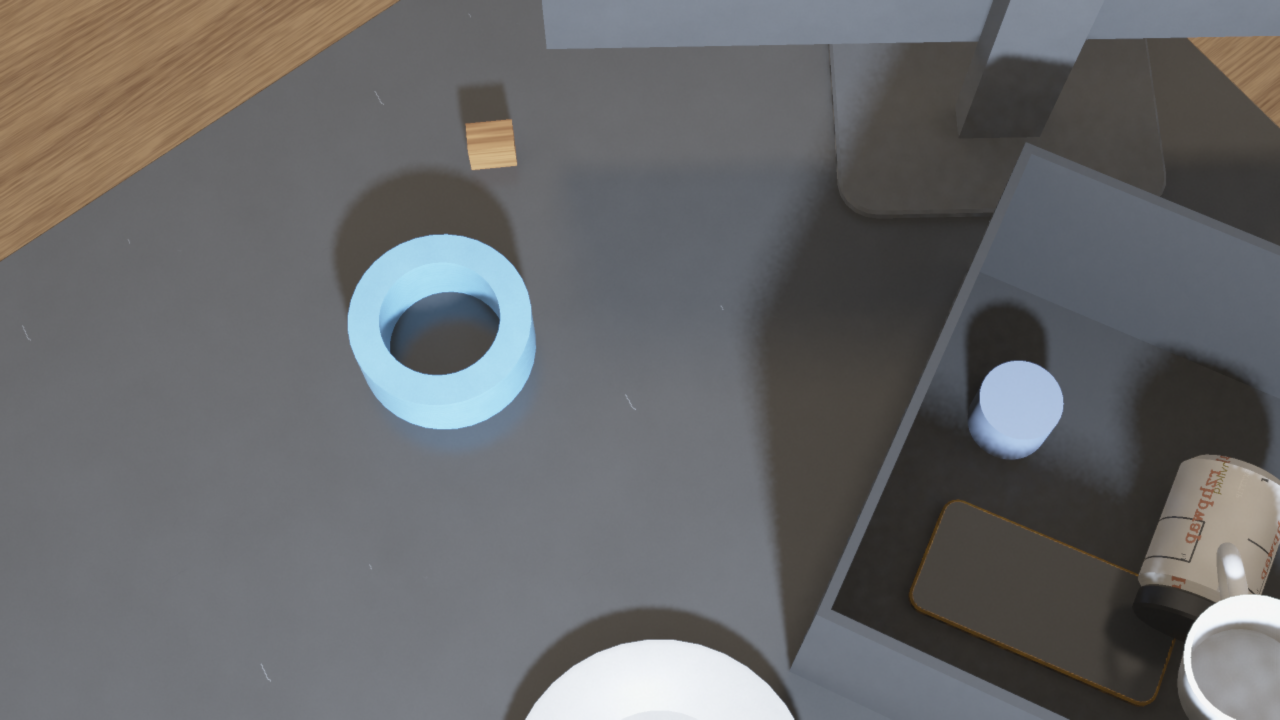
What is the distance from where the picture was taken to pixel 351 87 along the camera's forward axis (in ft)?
3.803

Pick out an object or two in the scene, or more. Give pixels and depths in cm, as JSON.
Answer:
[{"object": "jar", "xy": [1195, 537], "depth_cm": 97.2}]

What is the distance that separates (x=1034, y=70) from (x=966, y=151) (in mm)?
94

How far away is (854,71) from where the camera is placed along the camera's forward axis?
45.35 inches

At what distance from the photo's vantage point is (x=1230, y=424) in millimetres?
1071

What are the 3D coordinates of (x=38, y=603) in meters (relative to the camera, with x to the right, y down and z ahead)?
(-0.371, 0.150, 1.035)

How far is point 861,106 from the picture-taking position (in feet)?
3.748

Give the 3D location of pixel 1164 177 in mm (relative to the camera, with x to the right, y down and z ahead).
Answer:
(351, -122, 1124)

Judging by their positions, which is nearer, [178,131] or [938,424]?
[938,424]

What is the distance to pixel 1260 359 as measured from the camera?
3.422 ft

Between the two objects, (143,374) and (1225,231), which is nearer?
(1225,231)

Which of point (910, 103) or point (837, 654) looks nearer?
point (837, 654)

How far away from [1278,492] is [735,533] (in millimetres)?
322

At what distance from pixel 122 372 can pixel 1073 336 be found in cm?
61.7

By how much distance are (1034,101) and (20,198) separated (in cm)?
122.2

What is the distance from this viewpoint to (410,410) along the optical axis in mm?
1048

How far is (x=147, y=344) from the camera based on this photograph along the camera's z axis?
109.4cm

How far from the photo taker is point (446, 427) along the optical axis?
1071mm
